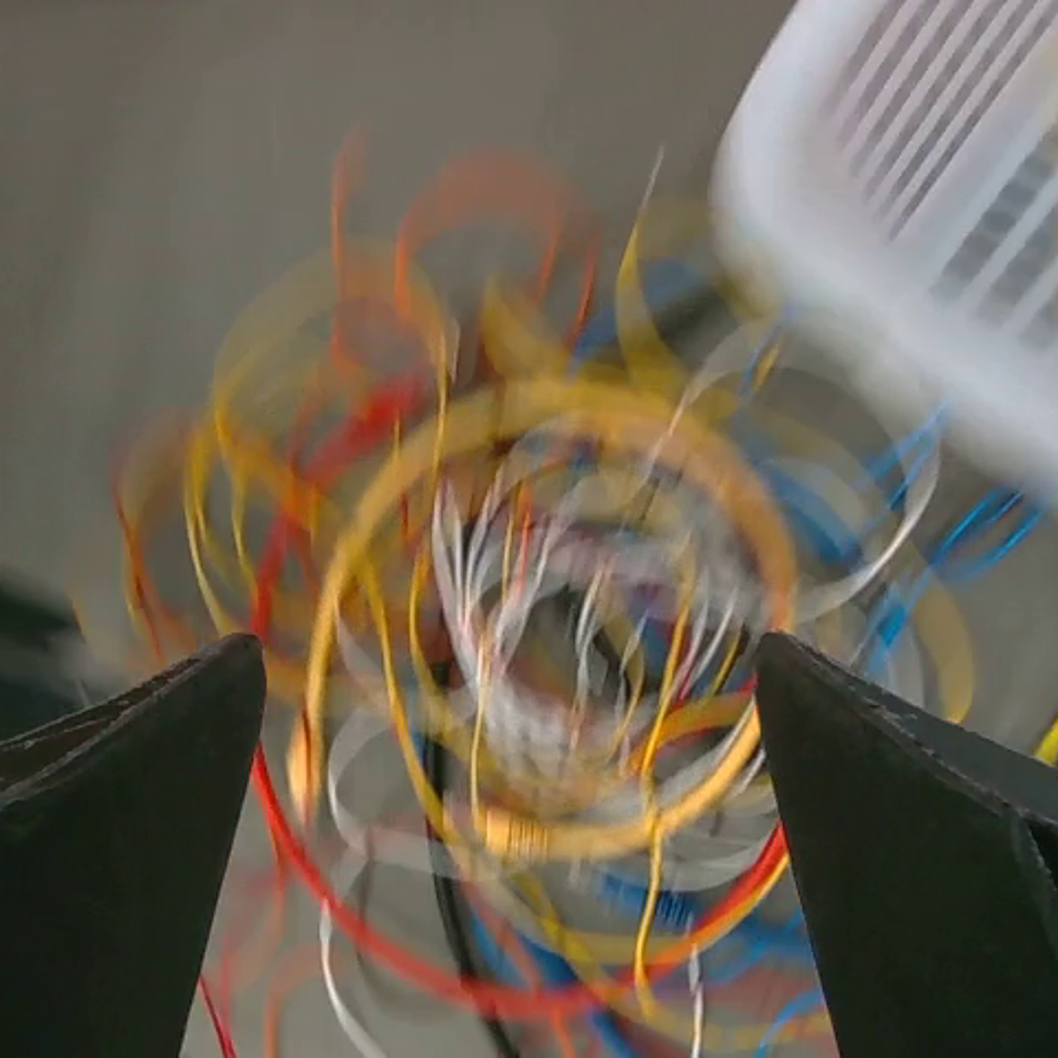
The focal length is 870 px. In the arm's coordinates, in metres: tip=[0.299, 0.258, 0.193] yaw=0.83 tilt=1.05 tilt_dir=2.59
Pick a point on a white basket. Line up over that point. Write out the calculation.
White basket: at (995, 181)
Going straight down, the gripper lands at: (659, 661)
Offset right in the picture ~ 0.115 m
Offset up in the picture ~ 0.156 m
Picture right, in the arm's axes = (cos(yaw), sin(yaw)) = (cos(0.83), sin(0.83)) = (0.675, 0.738)
Picture up, in the arm's axes = (-sin(yaw), cos(yaw)) = (-0.738, 0.675)
Move = offset right * picture right + offset up * picture up = 0.115 * (0.675, 0.738) + 0.156 * (-0.738, 0.675) = (-0.038, 0.190) m
Target = tip + move = (0.299, 0.258) + (-0.038, 0.190) = (0.261, 0.448) m
Distance to move = sqrt((-0.038)**2 + 0.190**2) = 0.194 m
Already lined up (within 0.02 m)? 0.194 >= 0.02, so no
